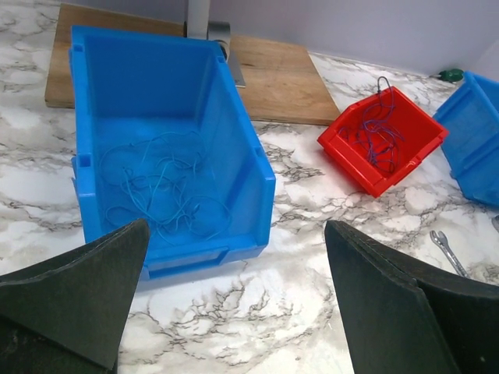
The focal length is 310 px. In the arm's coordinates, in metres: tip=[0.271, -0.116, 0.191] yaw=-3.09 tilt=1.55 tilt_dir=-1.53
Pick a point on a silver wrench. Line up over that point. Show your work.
Silver wrench: at (439, 238)
Going straight down, the gripper lands at: (186, 323)
Offset right in the image ≈ 0.348 m
Offset up in the image ≈ 0.143 m
Image right, in the arm's axes = (cos(yaw), sin(yaw)) = (cos(-3.09), sin(-3.09)) = (-0.999, -0.052)
Image up, in the arm's axes = (-sin(yaw), cos(yaw)) = (0.052, -0.999)
Move = offset right * image right + offset up * image up = 0.348 * (-0.999, -0.052) + 0.143 * (0.052, -0.999) = (-0.340, -0.161) m
New position = tip + move = (0.271, -0.116) + (-0.340, -0.161) = (-0.069, -0.277) m
Length of the move = sqrt((-0.340)^2 + (-0.161)^2) = 0.376 m
Lined up before moving (within 0.02 m)? 0.376 >= 0.02, so no
